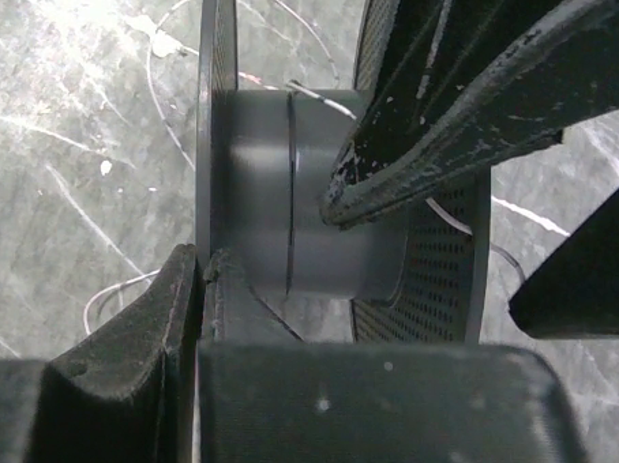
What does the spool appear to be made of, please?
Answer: Dark grey plastic
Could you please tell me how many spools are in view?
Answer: Just one
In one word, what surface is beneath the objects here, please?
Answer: Floor
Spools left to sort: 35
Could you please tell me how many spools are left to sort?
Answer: There are 35 spools left to sort.
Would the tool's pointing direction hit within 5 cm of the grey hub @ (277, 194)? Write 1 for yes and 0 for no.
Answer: 1
